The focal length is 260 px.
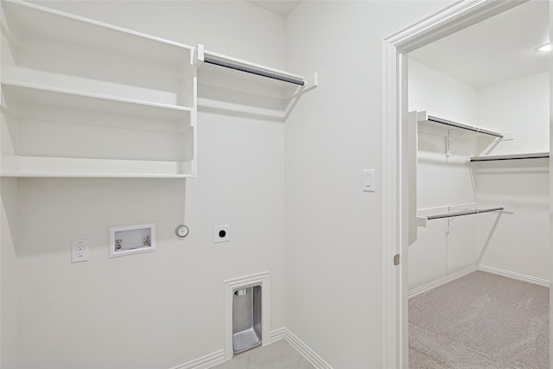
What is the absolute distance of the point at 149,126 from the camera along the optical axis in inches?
63.5

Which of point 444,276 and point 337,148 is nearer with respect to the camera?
point 337,148

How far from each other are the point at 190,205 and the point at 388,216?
123cm

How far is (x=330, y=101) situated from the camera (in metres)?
1.75

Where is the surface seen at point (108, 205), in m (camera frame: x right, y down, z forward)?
(-0.97, 0.12, 1.52)

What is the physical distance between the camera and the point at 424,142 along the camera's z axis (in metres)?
3.12

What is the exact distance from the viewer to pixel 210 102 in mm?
1826

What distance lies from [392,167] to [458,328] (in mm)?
1927

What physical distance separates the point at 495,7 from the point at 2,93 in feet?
6.71

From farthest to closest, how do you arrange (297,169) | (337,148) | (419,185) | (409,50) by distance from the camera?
(419,185)
(297,169)
(337,148)
(409,50)

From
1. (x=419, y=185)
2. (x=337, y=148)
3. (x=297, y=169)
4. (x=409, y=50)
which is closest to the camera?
(x=409, y=50)

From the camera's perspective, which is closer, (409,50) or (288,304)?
(409,50)

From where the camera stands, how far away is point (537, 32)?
2.37 meters

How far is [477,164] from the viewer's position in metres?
3.85

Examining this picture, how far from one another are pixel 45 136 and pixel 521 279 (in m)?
5.08

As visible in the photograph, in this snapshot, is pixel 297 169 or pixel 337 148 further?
pixel 297 169

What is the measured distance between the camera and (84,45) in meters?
1.42

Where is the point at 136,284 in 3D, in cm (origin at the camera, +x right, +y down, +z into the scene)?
(-85, 61, 161)

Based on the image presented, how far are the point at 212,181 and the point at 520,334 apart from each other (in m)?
2.84

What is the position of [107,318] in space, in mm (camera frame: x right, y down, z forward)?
(-976, 774, 1528)

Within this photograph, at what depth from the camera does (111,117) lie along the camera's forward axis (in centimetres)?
150

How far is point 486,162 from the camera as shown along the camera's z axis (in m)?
3.76

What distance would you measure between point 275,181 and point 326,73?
88 cm
